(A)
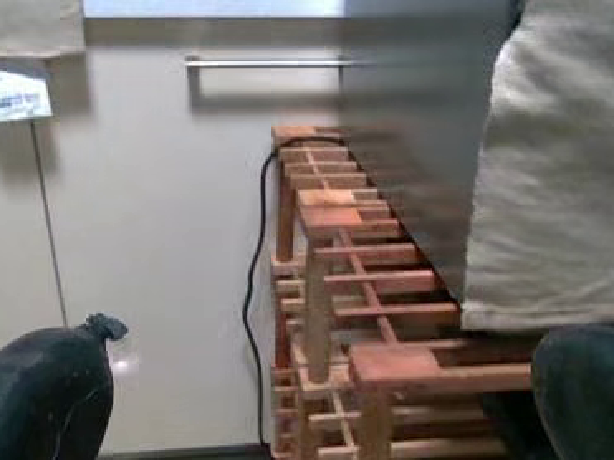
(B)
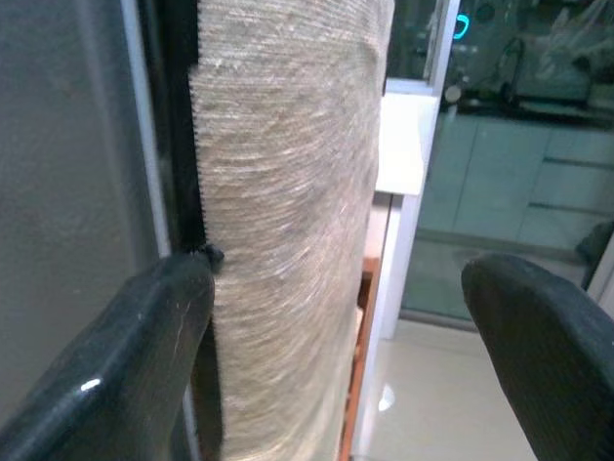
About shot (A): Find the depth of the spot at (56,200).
Depth: 82.4 cm.
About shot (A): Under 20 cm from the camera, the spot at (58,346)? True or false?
True.
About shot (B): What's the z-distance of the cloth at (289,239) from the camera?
I'd estimate 12.0 cm.
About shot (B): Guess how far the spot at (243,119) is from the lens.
The camera is 9.7 cm from the spot at (243,119).
